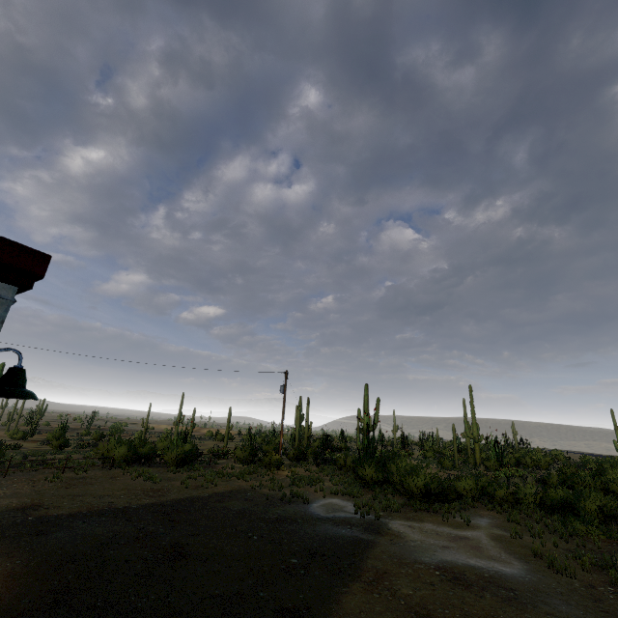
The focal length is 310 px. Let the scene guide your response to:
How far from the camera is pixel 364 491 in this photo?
19984mm

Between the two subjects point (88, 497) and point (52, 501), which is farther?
point (88, 497)

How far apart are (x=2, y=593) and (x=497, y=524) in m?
17.5

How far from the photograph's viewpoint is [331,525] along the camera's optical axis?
12.2 meters

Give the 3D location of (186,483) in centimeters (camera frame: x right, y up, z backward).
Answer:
(-665, -948, -1681)

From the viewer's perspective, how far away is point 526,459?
41062 millimetres

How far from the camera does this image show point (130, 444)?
2247cm

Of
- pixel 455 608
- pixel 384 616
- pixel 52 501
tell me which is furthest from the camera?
pixel 52 501

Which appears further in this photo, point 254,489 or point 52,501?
point 254,489

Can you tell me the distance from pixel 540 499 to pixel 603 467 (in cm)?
2761

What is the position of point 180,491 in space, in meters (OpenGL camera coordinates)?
(-6.73, -9.51, -16.14)

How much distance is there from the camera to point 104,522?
33.5ft

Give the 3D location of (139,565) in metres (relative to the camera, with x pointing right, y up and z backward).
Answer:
(-4.14, -6.26, -7.55)

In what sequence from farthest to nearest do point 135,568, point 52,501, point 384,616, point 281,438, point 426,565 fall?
point 281,438 → point 52,501 → point 426,565 → point 135,568 → point 384,616

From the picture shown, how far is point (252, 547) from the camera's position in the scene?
364 inches

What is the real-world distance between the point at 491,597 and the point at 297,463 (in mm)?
22051

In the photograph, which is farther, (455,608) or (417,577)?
(417,577)

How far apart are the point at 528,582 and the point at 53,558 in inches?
480

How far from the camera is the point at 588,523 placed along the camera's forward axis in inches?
545

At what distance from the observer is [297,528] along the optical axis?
11453 millimetres

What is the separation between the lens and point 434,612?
6656mm

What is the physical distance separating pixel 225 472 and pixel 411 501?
1185cm

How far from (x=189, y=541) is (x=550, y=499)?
1945cm
